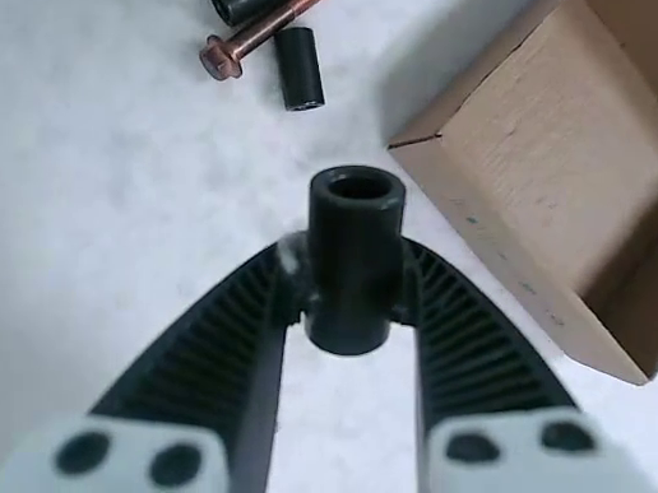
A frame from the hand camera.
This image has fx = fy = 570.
Operator: Which is closer: the copper bolt, the upright black sleeve?
Robot: the upright black sleeve
Operator: How wide is the upright black sleeve, for grasping purposes? Report lengths in centimetres.
Robot: approximately 2.0 centimetres
Operator: The upright black sleeve: how long? Report lengths in centimetres.
Robot: approximately 4.1 centimetres
